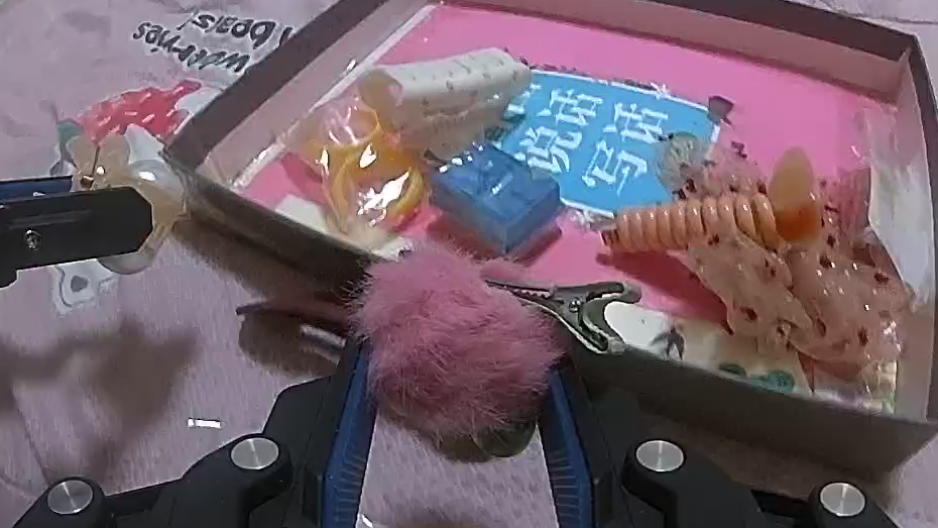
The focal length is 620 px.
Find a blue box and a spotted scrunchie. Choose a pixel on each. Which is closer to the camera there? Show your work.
Blue box: at (497, 203), depth ≈ 22.3 cm
Spotted scrunchie: at (785, 289), depth ≈ 16.1 cm
Depths: 16.1 < 22.3
Closer: spotted scrunchie
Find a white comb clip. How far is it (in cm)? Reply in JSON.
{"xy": [447, 97], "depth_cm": 25.7}
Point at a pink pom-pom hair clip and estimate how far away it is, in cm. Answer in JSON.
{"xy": [457, 339], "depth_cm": 10.3}
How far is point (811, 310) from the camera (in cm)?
17.2
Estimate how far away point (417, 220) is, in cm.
25.5
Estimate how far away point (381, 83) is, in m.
0.25
